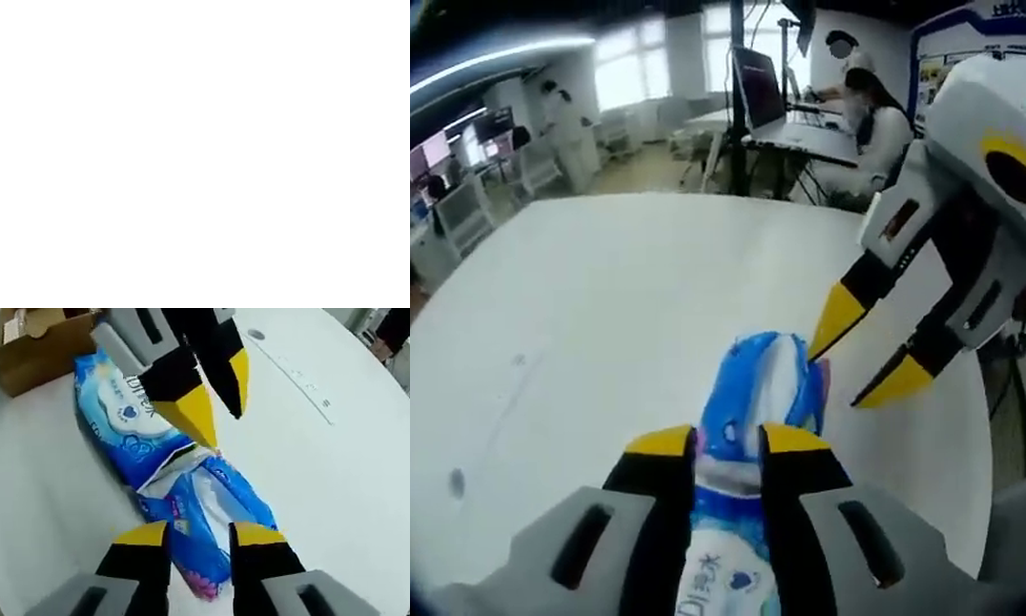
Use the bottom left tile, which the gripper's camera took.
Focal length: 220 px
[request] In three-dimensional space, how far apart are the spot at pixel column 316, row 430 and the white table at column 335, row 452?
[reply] 0.052 m
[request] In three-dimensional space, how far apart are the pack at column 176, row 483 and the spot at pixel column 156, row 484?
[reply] 0.022 m
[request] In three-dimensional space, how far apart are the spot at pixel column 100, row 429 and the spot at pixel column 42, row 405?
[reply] 0.122 m
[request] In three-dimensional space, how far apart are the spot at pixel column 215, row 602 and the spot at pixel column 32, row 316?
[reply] 0.608 m
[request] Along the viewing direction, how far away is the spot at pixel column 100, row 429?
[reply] 0.213 m
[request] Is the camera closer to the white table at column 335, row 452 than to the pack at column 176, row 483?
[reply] no
